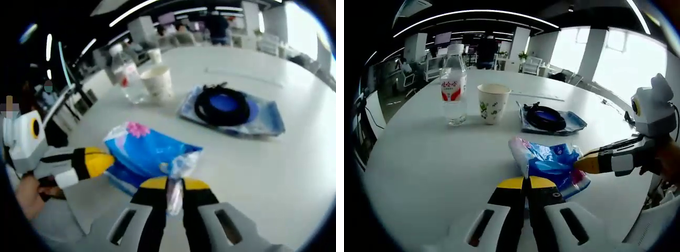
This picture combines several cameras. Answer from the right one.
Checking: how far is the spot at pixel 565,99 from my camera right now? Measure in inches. 21.5 inches
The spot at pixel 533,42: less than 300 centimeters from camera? No
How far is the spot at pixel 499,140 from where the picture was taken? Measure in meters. 0.220 meters
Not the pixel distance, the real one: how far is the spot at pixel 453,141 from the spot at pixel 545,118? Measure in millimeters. 221 millimeters
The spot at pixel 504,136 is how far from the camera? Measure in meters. 0.232 meters
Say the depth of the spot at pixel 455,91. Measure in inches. 6.9 inches
